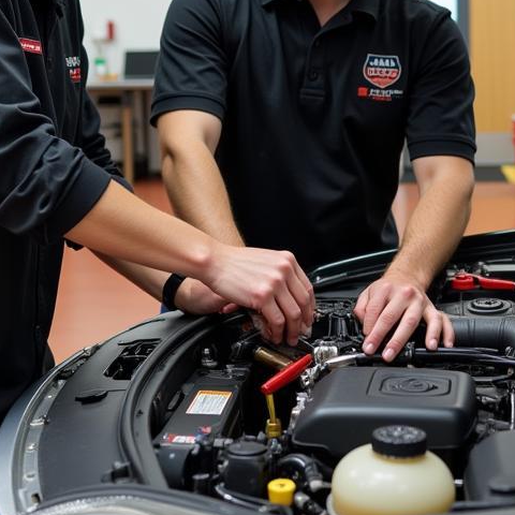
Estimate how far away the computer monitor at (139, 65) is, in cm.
818.0
